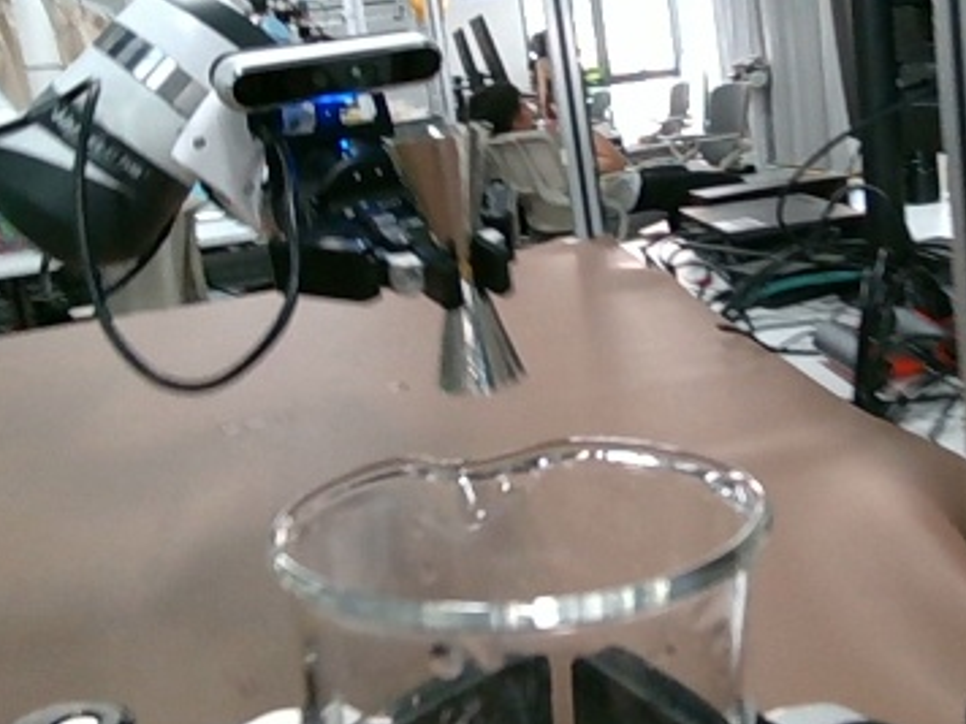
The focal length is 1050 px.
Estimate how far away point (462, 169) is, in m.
0.451
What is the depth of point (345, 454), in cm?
79.0
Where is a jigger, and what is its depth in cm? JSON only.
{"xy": [446, 193], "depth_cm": 45.1}
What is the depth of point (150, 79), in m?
0.465
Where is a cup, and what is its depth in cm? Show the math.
Pixel: (530, 722)
Edge pixels: (305, 672), (739, 672)
Size in pixels = 739 - 305 = 434 px
Actual size ≈ 4.2 cm
Distance = focal length × actual size / size in pixels = 1050 × 4.2 / 434 = 10.2 cm
